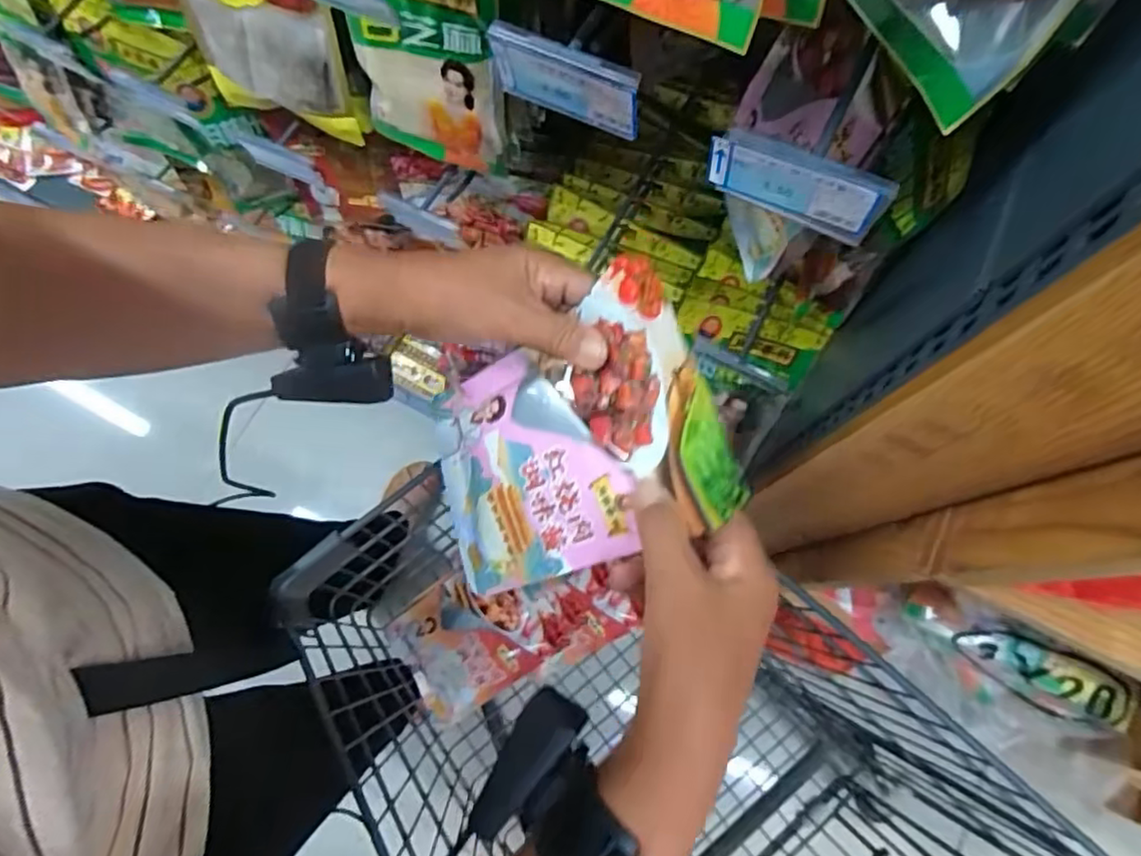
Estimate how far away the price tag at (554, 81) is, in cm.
33.6
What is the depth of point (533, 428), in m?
0.38
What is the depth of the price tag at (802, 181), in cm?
31.9
